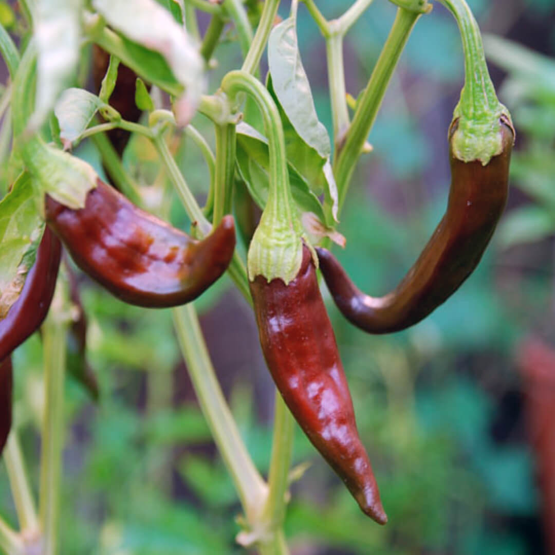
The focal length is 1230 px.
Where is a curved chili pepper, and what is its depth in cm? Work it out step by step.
Position in the image: (314, 376)
Opposite edges: (276, 278), (381, 522)
Span in pixels = √((381 - 276)² + (522 - 278)²) = 266 px
Actual span ≈ 8.3 cm
Distance from the camera = focal length × actual span / span in pixels = 1230 × 8.3 / 266 = 38.4 cm
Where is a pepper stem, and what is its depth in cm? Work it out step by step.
Position in the image: (279, 202)
Opposite edges: (251, 75), (286, 283)
Span in pixels = √((286 - 251)² + (283 - 75)²) = 211 px
Actual span ≈ 6.4 cm
Distance from the camera = focal length × actual span / span in pixels = 1230 × 6.4 / 211 = 37.3 cm
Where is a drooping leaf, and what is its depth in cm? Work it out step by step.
Position in the image: (295, 87)
Opposite edges: (276, 26), (322, 157)
Span in pixels = √((322 - 276)² + (157 - 26)²) = 139 px
Actual span ≈ 4.2 cm
Distance from the camera = focal length × actual span / span in pixels = 1230 × 4.2 / 139 = 37.2 cm
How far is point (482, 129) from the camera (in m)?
0.387
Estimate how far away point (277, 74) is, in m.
0.364
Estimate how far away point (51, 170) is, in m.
0.346
